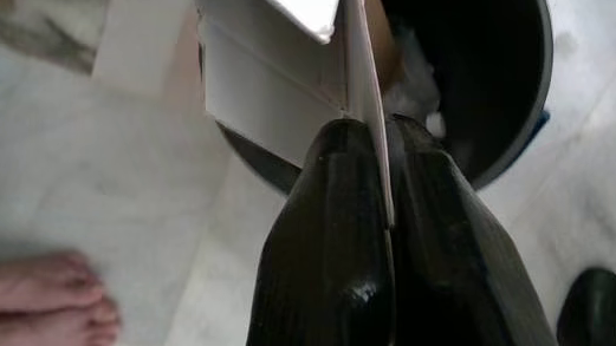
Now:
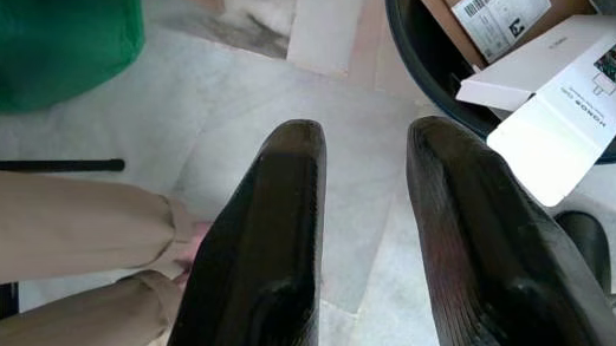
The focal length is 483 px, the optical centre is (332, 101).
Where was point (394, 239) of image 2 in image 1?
[203, 274]
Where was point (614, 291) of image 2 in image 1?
hidden
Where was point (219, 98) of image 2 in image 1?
[2, 114]
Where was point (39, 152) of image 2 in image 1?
out of view
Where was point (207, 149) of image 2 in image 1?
out of view
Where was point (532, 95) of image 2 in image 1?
moved
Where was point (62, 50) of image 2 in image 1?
out of view
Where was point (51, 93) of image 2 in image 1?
out of view
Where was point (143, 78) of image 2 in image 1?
out of view
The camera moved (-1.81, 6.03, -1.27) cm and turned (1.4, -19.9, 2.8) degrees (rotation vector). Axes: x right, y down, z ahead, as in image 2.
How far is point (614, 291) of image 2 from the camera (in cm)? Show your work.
Match in image 1: hidden, so can't triangulate
Depth ≈ 57.3 cm
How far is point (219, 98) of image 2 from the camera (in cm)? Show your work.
Match in image 1: (2, 114)
Lens distortion: small
Corrected for the turn = (2, 114) rotated by (-1.4, 19.9, -2.8) degrees = (208, 133)
Parallax in y = 133 − 98 = 35 px
Pixels from centre = 133 − 101 = 32 px
Depth = (focal length × move down − pixels from centre × move ahead) ÷ parallax = (483 × 6.03 − 32 × (-1.27)) ÷ 35 = (2912.49 − (-40.64)) ÷ 35 = 2953.13 ÷ 35 = 84.4 cm
